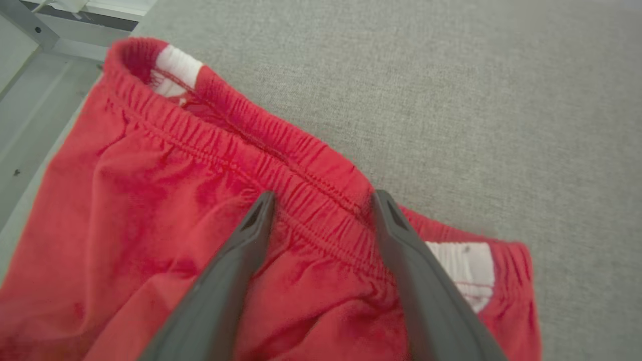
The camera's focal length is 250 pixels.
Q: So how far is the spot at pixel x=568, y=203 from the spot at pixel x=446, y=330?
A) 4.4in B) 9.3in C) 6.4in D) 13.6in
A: A) 4.4in
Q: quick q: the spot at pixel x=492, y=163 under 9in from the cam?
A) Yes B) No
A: A) Yes
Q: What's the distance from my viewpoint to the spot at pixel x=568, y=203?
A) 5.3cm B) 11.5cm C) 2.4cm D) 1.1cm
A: B) 11.5cm
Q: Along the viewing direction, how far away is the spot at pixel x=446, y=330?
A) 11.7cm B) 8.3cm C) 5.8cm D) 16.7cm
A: C) 5.8cm
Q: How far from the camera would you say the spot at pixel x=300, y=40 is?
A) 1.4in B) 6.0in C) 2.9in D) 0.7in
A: B) 6.0in
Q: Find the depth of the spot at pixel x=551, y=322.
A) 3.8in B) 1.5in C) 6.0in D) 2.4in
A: A) 3.8in
